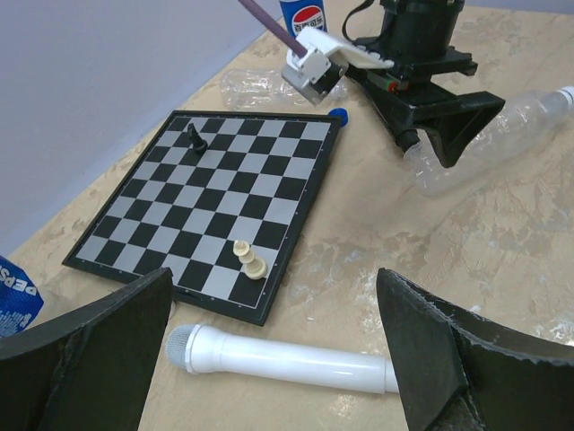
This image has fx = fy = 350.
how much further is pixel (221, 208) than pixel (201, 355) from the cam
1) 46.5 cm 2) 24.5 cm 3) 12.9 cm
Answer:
3)
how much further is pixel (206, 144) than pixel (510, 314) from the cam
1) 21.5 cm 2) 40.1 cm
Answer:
1)
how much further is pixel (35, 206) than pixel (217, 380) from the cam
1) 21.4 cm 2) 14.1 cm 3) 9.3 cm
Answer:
1)
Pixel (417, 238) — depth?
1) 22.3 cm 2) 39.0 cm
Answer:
2)
